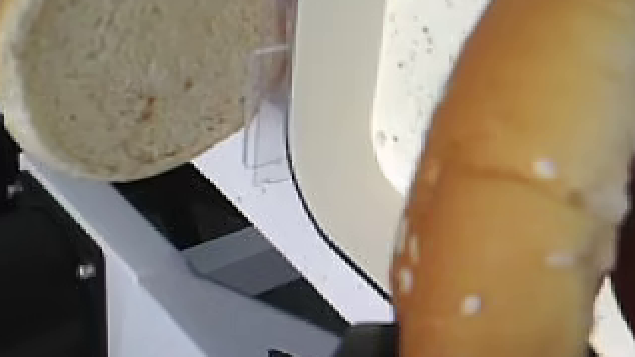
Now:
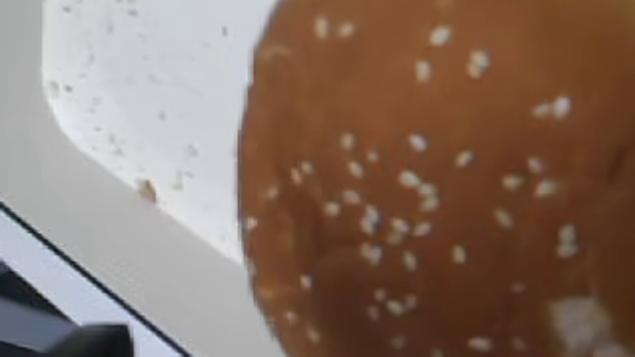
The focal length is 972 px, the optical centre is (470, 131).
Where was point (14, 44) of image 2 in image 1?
[351, 97]
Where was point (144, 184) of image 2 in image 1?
hidden
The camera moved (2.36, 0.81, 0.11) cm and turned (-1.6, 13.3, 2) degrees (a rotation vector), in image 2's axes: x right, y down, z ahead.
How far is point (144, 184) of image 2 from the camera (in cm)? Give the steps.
In image 1: hidden, so can't triangulate
Depth ~ 26.1 cm
